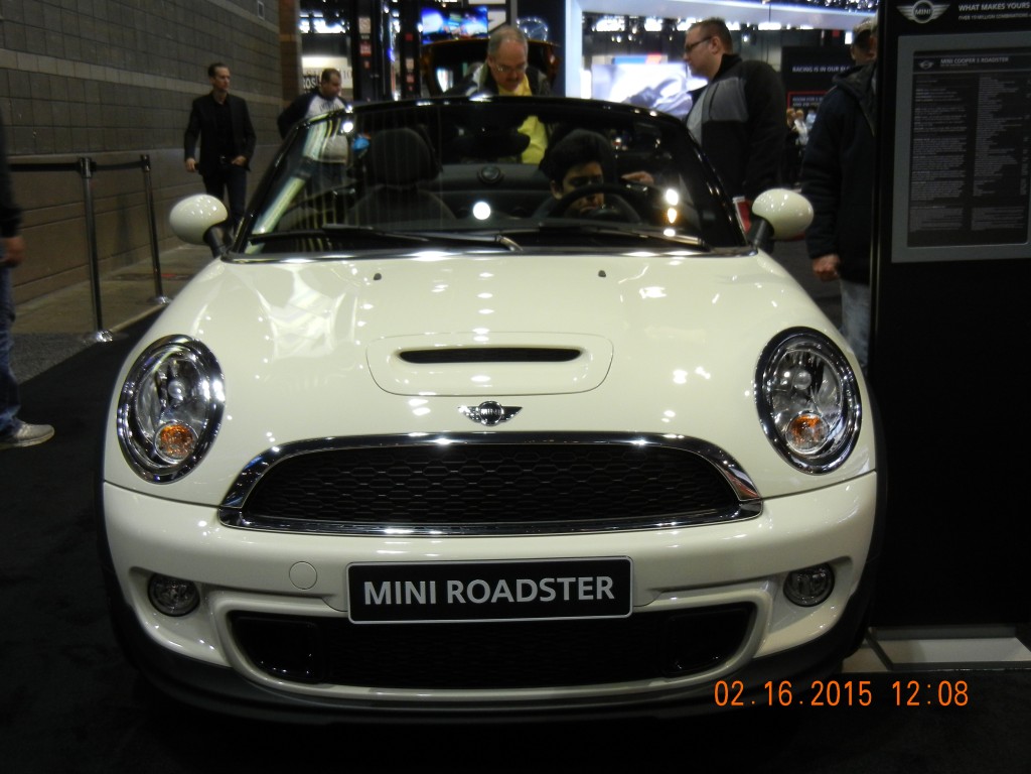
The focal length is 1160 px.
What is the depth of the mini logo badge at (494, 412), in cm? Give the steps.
Edge pixels: (462, 411), (519, 411)
Real size: about 10.9 cm
Size in the image = 519 - 462 = 57 px
Distance from the camera = focal length * real size / size in the image = 1160 * 10.9 / 57 = 221.8 cm
